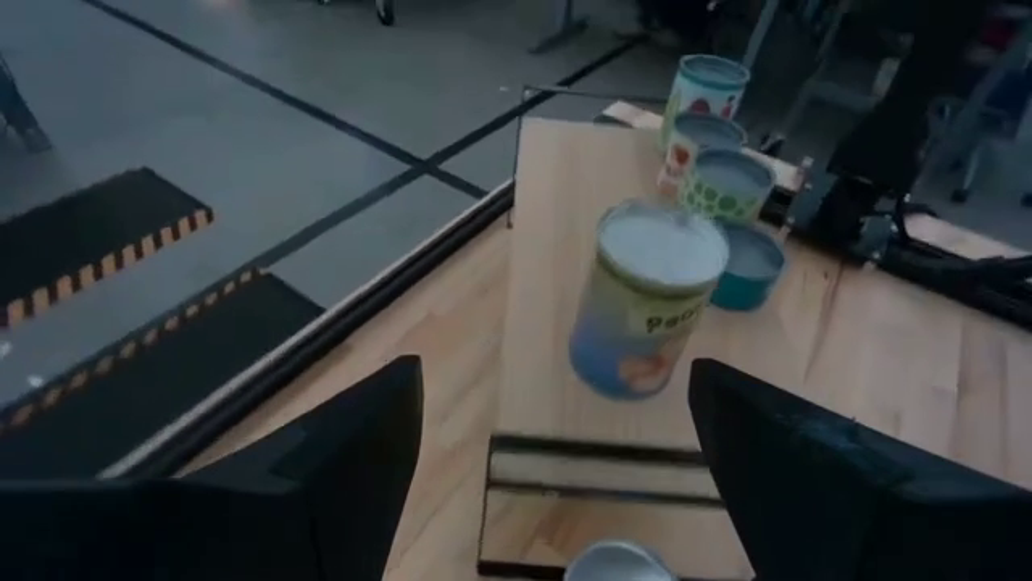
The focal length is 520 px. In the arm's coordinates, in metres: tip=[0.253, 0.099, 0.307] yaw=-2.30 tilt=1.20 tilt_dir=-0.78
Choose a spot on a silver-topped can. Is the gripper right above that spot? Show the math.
Silver-topped can: at (703, 131)
Going straight down, the gripper lands: below the image
Gap right in the image ≈ 0.159 m
Gap up in the image ≈ 0.355 m
Image right, in the arm's axes = (cos(yaw), sin(yaw)) = (cos(-2.30), sin(-2.30)) = (-0.666, -0.746)
Image up, in the arm's axes = (-sin(yaw), cos(yaw)) = (0.746, -0.666)
Move = gap right × image right + gap up × image up = 0.159 × (-0.666, -0.746) + 0.355 × (0.746, -0.666) = (0.159, -0.355) m
New position = tip + move = (0.253, 0.099) + (0.159, -0.355) = (0.412, -0.256) m
Distance to move = √(0.159² + (-0.355)²) = 0.389 m
Lined up (within 0.02 m)? 0.389 ≥ 0.02, so no
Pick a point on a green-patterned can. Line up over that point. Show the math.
Green-patterned can: at (726, 191)
Going straight down, the gripper lands: below the image
Gap right in the image ≈ 0.155 m
Gap up in the image ≈ 0.270 m
Image right, in the arm's axes = (cos(yaw), sin(yaw)) = (cos(-2.30), sin(-2.30)) = (-0.666, -0.746)
Image up, in the arm's axes = (-sin(yaw), cos(yaw)) = (0.746, -0.666)
Move = gap right × image right + gap up × image up = 0.155 × (-0.666, -0.746) + 0.270 × (0.746, -0.666) = (0.098, -0.295) m
New position = tip + move = (0.253, 0.099) + (0.098, -0.295) = (0.351, -0.196) m
Distance to move = √(0.098² + (-0.295)²) = 0.311 m
Lined up before moving (within 0.02 m)? 0.311 ≥ 0.02, so no
